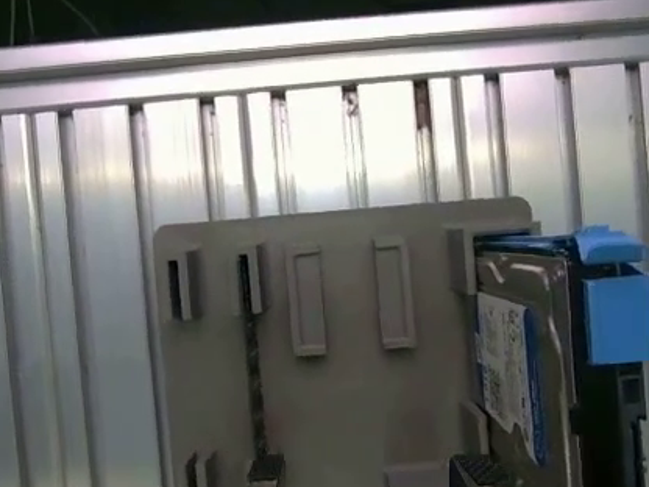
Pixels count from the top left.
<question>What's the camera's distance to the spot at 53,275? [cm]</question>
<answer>34.7 centimetres</answer>
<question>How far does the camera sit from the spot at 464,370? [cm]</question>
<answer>33.6 centimetres</answer>
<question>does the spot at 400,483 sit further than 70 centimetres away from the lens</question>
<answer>No</answer>
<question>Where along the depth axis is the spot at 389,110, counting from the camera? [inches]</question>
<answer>13.6 inches</answer>
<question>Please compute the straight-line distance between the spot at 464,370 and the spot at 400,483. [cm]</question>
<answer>6.8 centimetres</answer>
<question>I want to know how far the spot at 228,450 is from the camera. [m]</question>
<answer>0.339 metres</answer>
